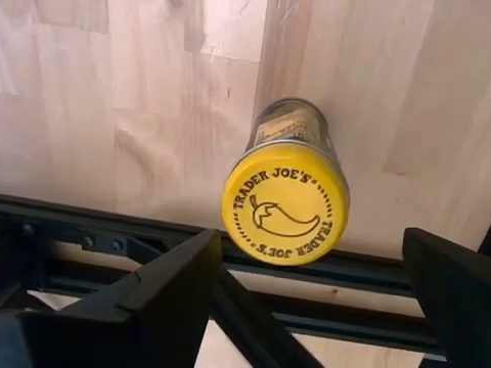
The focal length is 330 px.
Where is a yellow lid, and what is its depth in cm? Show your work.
Location: (286, 197)
Endpoints: (222, 203), (347, 203)
Apparent span = 347 - 222 = 125 px
True span: about 4.6 cm
Depth = focal length * true span / apparent span = 330 * 4.6 / 125 = 12.1 cm
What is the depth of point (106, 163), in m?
0.24
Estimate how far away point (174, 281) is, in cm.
7.3
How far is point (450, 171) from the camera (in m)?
0.23
